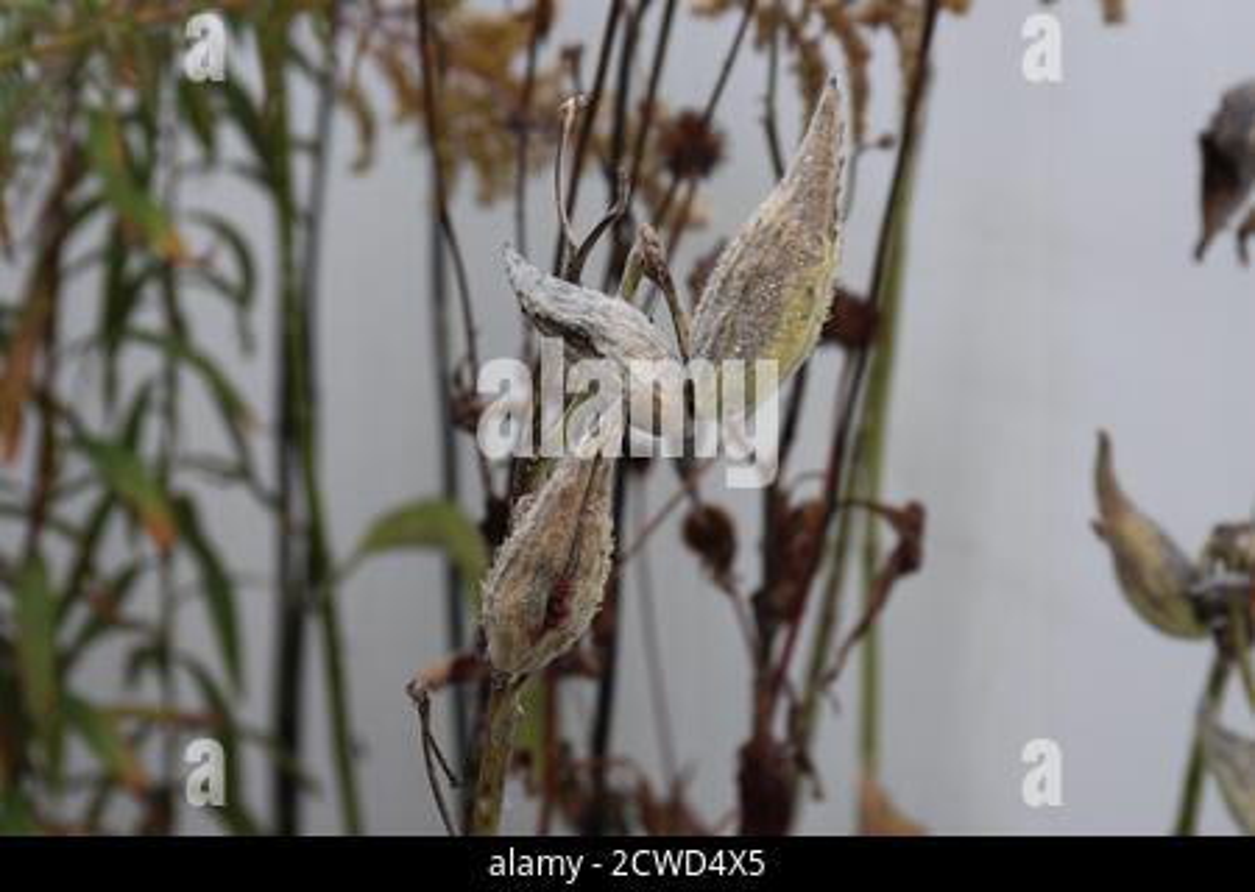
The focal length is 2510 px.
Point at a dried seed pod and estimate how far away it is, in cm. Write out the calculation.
Position in the image: (779, 260)
Endpoints: (751, 400), (835, 85)
Apparent size = √((835 − 751)² + (400 − 85)²) = 326 px
Physical size ≈ 8.0 cm
Distance from the camera = focal length × physical size / apparent size = 2510 × 8.0 / 326 = 61.6 cm
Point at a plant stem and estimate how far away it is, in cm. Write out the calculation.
Position in the image: (1197, 756)
Endpoints: (1181, 834), (1220, 653)
Apparent size = √((1220 − 1181)² + (834 − 653)²) = 185 px
Physical size ≈ 6.4 cm
Distance from the camera = focal length × physical size / apparent size = 2510 × 6.4 / 185 = 86.8 cm
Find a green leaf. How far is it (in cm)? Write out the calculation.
Position in the image: (37, 653)
Endpoints: (29, 564), (54, 765)
Apparent size = √((54 − 29)² + (765 − 564)²) = 203 px
Physical size ≈ 8.6 cm
Distance from the camera = focal length × physical size / apparent size = 2510 × 8.6 / 203 = 106.3 cm
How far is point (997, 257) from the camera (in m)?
1.13
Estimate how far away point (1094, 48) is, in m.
0.97
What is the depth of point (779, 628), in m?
0.89
